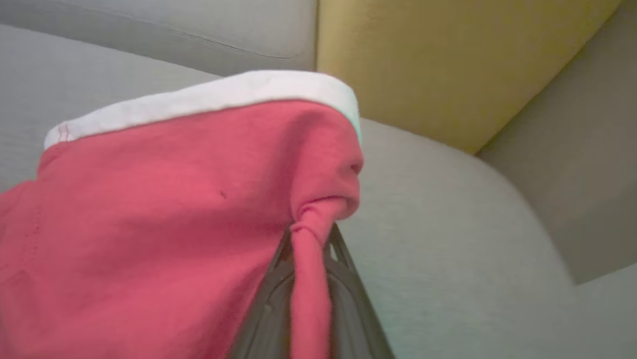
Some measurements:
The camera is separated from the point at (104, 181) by 11cm.
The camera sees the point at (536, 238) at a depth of 27cm.
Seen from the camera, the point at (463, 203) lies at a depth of 27cm.
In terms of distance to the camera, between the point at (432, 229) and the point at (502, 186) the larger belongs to the point at (502, 186).
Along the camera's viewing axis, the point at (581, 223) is 34cm out.
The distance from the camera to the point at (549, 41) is 34cm.
